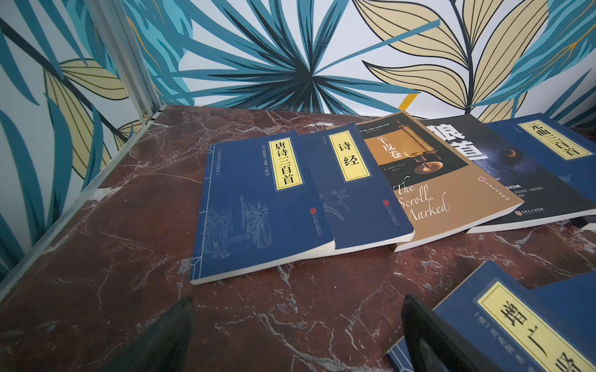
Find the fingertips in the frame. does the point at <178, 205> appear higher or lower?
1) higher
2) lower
1) higher

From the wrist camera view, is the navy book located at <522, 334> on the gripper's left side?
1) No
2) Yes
1) No

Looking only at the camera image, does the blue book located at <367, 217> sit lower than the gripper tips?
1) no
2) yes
1) no

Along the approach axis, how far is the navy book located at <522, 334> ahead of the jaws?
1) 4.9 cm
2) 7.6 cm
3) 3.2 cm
3) 3.2 cm

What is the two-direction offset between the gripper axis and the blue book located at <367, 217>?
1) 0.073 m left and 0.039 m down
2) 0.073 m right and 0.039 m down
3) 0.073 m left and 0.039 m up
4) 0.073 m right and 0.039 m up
2) 0.073 m right and 0.039 m down

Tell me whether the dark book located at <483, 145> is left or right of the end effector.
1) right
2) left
1) right

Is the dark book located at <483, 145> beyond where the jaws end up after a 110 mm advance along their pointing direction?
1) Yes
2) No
1) Yes

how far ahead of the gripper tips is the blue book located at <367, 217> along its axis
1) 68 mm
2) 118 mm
2) 118 mm

